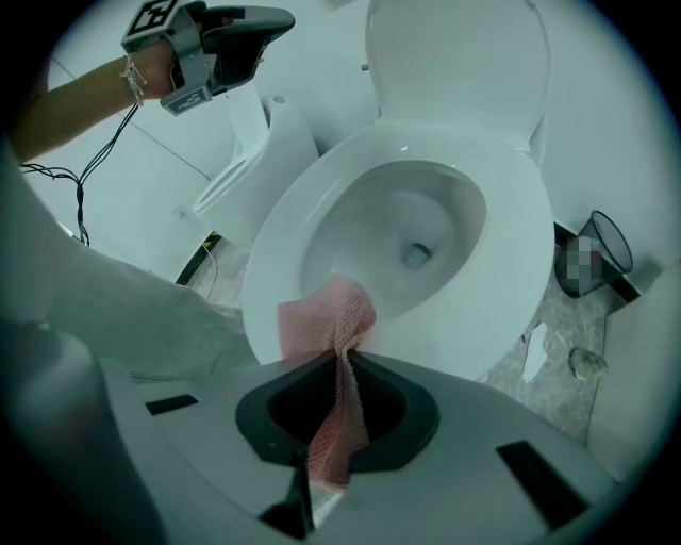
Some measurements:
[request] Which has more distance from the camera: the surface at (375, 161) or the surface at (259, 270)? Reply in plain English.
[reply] I think the surface at (375, 161).
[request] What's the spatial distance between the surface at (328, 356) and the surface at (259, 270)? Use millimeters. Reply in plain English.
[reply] Close to 133 mm.
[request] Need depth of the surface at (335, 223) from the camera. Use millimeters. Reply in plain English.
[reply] Its depth is about 290 mm.
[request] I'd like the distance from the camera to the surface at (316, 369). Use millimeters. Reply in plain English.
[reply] It's roughly 79 mm from the lens.
